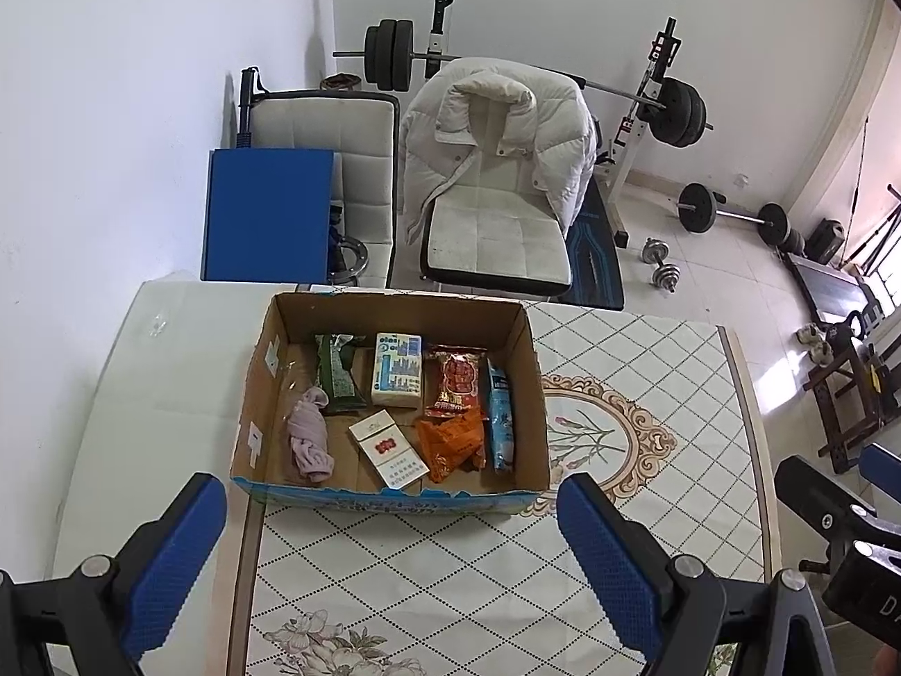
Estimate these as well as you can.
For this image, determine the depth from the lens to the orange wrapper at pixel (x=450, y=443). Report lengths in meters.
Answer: 0.481 meters
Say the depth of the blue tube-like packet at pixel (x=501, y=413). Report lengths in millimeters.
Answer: 527 millimeters
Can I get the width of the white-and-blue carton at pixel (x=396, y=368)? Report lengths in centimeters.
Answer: 6.2 centimeters
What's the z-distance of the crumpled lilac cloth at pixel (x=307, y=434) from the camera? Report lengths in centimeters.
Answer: 49.4 centimeters
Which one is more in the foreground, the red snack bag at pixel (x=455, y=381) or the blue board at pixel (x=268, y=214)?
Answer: the red snack bag
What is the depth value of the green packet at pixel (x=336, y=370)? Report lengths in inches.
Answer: 21.1 inches
